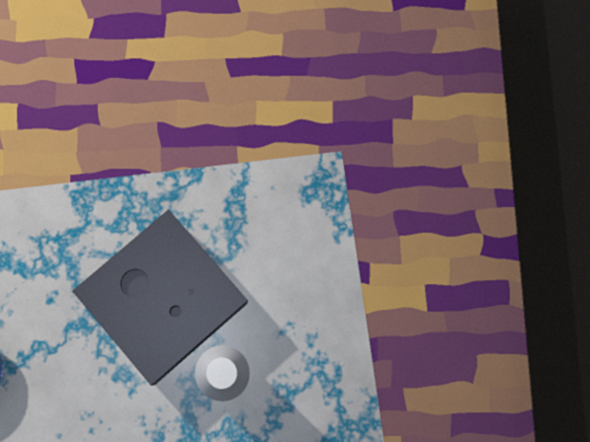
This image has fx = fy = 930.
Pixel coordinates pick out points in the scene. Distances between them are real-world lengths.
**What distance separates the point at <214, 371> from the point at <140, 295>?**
18.1 centimeters

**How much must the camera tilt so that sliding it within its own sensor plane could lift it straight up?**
80°

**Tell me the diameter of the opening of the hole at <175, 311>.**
1.4 centimeters

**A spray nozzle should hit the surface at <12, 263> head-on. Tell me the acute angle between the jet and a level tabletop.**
90°

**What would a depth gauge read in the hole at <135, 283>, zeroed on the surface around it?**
0.8 centimeters

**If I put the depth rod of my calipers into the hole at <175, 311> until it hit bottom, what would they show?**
2.2 centimeters

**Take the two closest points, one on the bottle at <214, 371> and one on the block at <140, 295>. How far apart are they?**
1.4 centimeters

